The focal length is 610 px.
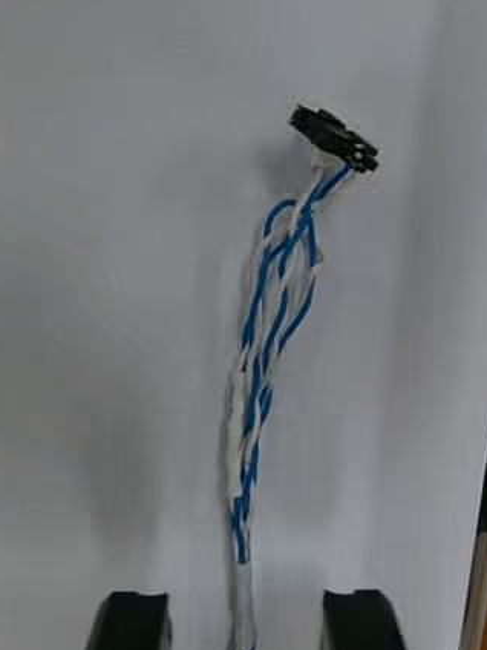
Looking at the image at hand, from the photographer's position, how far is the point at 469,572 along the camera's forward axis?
0.13 meters

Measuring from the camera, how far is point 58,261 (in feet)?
0.34

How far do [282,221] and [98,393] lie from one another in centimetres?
4.5

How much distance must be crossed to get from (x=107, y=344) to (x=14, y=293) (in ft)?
0.06

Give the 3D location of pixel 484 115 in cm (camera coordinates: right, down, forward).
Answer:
(4.3, -3.7, 10.6)

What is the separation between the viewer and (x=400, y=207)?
0.11 m

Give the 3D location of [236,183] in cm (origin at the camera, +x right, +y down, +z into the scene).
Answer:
(-0.1, -2.5, 10.5)

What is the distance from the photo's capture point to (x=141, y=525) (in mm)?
117

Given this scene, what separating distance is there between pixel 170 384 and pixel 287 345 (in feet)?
0.07

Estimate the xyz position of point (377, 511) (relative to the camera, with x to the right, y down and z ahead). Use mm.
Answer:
(27, 37, 121)

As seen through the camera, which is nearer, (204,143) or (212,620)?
(204,143)

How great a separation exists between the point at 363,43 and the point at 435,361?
0.06m

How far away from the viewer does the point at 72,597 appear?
11.9cm

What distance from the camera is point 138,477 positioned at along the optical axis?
0.377 ft

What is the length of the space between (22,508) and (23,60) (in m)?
0.08

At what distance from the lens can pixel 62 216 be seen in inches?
4.08

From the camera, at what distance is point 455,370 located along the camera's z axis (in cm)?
11.6

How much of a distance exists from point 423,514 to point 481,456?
1.7cm

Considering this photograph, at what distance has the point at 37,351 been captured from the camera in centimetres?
10.8
